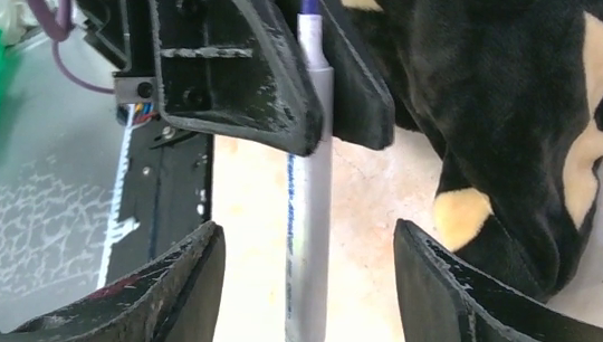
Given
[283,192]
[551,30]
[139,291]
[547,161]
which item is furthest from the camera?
[283,192]

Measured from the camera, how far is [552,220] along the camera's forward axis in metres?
0.275

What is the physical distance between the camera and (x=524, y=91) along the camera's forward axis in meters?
0.249

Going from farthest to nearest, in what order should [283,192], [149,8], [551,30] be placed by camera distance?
[283,192] > [551,30] > [149,8]

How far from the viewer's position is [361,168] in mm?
426

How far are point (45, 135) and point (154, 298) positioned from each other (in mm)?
708

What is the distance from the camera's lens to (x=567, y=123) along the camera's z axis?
265 mm

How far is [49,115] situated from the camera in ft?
2.384

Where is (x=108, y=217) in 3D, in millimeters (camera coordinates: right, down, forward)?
(-214, 52, 548)

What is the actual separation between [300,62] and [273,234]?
33.1cm

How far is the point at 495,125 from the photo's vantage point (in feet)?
0.838

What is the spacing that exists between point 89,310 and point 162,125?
521 millimetres

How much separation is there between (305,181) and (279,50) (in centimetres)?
3.5

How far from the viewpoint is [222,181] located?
1.638ft

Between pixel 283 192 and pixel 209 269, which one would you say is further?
pixel 283 192

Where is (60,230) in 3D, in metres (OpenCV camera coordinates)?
(-0.282, 0.070, 0.578)

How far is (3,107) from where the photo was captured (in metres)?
0.816

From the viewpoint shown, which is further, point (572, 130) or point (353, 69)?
point (572, 130)

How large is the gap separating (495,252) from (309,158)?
0.214 meters

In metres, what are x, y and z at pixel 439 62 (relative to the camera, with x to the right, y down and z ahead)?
(0.081, -0.063, 0.278)

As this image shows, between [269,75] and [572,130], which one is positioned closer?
[269,75]

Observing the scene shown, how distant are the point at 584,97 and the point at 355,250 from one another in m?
0.201

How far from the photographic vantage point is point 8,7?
2.920 ft
